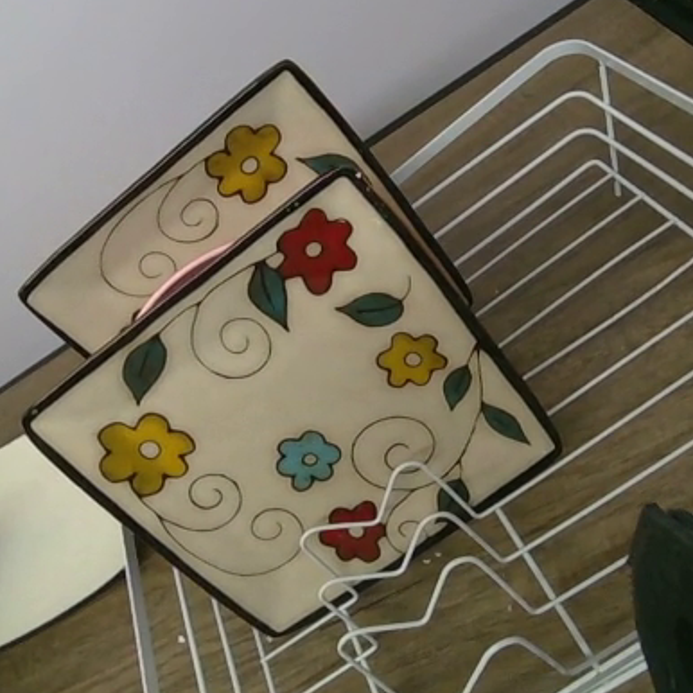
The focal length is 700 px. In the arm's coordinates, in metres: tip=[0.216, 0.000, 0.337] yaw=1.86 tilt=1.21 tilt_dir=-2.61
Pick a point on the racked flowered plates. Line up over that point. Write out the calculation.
Racked flowered plates: pixel (298, 408)
Where the gripper would land: below the image
Error right in the image ≈ -0.120 m
Error up in the image ≈ 0.160 m
Image right, in the arm's axes = (cos(yaw), sin(yaw)) = (cos(1.86), sin(1.86)) = (-0.285, 0.958)
Image up, in the arm's axes = (-sin(yaw), cos(yaw)) = (-0.958, -0.285)
Move = error right * image right + error up * image up = -0.120 * (-0.285, 0.958) + 0.160 * (-0.958, -0.285) = (-0.119, -0.161) m
Target = tip + move = (0.216, 0.000) + (-0.119, -0.161) = (0.097, -0.161) m
Length of the move = sqrt((-0.119)^2 + (-0.161)^2) = 0.200 m
Already lined up (within 0.02 m)? 0.200 >= 0.02, so no
